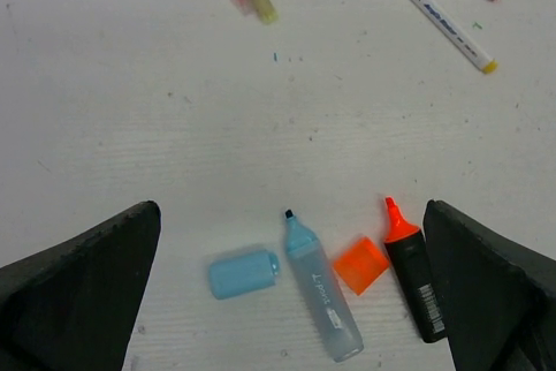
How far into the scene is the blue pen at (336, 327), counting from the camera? About 29.4 cm.
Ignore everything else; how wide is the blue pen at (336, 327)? 2.5 cm wide.
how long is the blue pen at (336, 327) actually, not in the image 10.5 cm end to end.
